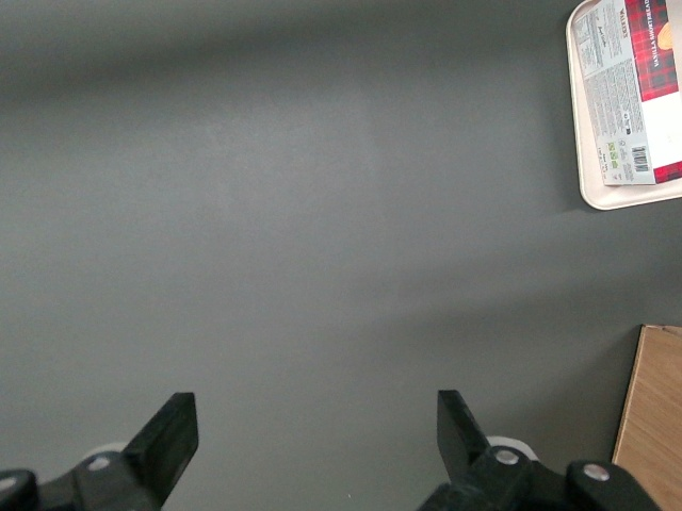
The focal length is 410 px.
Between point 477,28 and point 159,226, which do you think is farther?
point 159,226

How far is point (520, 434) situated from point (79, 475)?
25.54 inches

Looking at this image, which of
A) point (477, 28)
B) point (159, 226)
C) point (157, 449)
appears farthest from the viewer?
point (159, 226)

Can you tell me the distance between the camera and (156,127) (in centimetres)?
53.5

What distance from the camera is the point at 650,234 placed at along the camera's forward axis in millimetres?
529

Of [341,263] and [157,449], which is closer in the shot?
[157,449]

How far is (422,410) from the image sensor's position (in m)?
0.595

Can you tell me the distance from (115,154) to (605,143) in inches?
24.16

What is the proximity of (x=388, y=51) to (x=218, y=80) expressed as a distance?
21.7 centimetres

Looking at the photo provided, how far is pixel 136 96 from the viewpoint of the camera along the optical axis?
20.83 inches

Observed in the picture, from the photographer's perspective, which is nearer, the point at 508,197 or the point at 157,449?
the point at 157,449

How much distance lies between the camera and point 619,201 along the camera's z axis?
20.19 inches

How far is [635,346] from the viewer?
55.6 cm

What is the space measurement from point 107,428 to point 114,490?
24.83 inches

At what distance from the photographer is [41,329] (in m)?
0.581

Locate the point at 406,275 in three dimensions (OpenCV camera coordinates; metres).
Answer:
(0.084, 0.019, 0.554)

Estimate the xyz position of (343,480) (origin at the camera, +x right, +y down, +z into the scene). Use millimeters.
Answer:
(-1, 325, 609)

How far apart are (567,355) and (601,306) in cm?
7.9

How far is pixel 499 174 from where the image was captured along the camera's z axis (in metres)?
0.526

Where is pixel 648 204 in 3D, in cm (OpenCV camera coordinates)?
(38.6, -7.1, 52.1)

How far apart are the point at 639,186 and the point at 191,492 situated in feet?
2.471

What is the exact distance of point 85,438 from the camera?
0.618 m

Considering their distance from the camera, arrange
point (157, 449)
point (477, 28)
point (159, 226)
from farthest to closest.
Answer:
point (159, 226), point (477, 28), point (157, 449)
